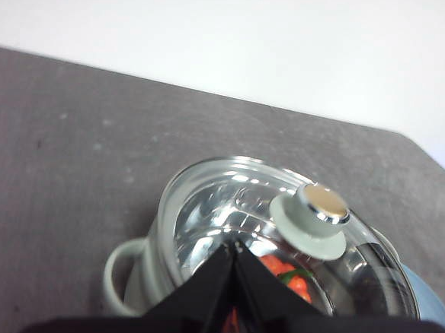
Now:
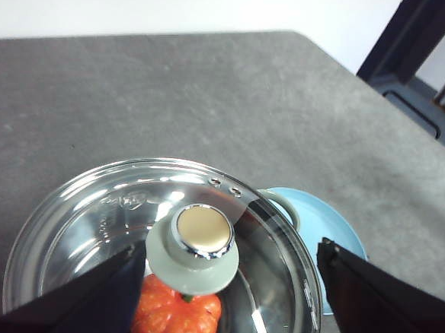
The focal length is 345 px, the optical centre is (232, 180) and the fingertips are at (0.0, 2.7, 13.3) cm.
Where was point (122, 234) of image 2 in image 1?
[234, 231]
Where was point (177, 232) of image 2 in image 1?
[304, 195]
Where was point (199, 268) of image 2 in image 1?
[312, 235]
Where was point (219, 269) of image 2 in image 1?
[327, 243]
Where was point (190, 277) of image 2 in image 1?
[305, 239]
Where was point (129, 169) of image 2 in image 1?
[251, 170]
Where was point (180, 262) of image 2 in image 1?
[299, 226]
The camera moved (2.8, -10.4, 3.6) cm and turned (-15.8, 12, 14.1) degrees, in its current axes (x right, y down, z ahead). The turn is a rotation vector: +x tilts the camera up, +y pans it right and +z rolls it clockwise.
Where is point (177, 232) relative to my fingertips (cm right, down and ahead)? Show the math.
In image 1: (304, 195)
Lens distortion: small
Corrected for the turn = (304, 195) rotated by (15.8, -12, -14.1) degrees = (222, 90)
Shift in y = 90 - 232 = -142 px
Pixels from centre = 90 - 180 = -90 px
Depth = (focal length * move down - pixels from centre * move ahead) / shift = (345 * (-10.4) - (-90) * 3.6) / (-142) = (-3588 - (-324)) / (-142) = -3264 / (-142) = 23.0 cm
Right of the camera = (x - centre x) * depth / focal length = (177 - 232) * 23.0 / 345 = -3.7 cm
Down from the camera = (y - centre y) * depth / focal length = (232 - 180) * 23.0 / 345 = 3.5 cm
From the fingertips = (right, down, depth) - fingertips = (-3.7, 3.5, 23.0) - (0.0, 2.7, 13.3) = (-3.7, 0.8, 9.7) cm
Between the fingers? no
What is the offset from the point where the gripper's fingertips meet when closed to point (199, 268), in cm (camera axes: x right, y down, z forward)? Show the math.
In image 1: (312, 235)
Lens distortion: small
Corrected for the turn = (312, 235) rotated by (15.8, -12, -14.1) degrees = (238, 128)
Shift in y = 128 - 268 = -140 px
Pixels from centre = 128 - 180 = -52 px
Depth = (focal length * move down - pixels from centre * move ahead) / shift = (345 * (-10.4) - (-52) * 3.6) / (-140) = (-3588 - (-187.2)) / (-140) = -3400.8 / (-140) = 24.3 cm
Right of the camera = (x - centre x) * depth / focal length = (199 - 232) * 24.3 / 345 = -2.3 cm
Down from the camera = (y - centre y) * depth / focal length = (268 - 180) * 24.3 / 345 = 6.2 cm
From the fingertips = (right, down, depth) - fingertips = (-2.3, 6.2, 24.3) - (0.0, 2.7, 13.3) = (-2.3, 3.5, 11.0) cm
Between the fingers? no
